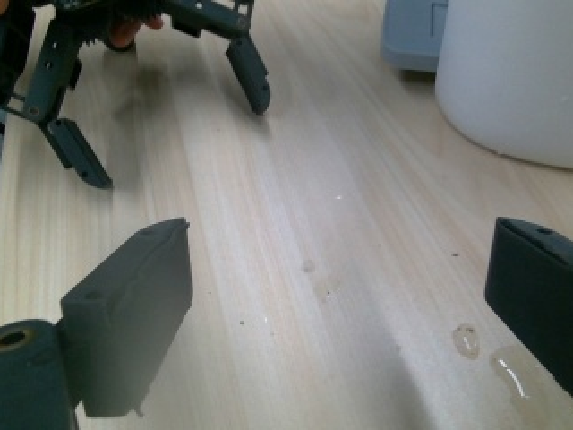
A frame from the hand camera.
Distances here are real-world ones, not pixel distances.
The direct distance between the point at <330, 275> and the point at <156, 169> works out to 11.6 centimeters.
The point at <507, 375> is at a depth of 14.4 centimeters.
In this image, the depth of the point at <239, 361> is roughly 15.9 centimeters.
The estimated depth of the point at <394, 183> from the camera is 19.7 centimeters.
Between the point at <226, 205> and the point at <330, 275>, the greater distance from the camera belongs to the point at <226, 205>.
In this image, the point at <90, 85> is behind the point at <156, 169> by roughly 4.8 centimeters.
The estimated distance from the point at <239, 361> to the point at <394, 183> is 11.3 centimeters.
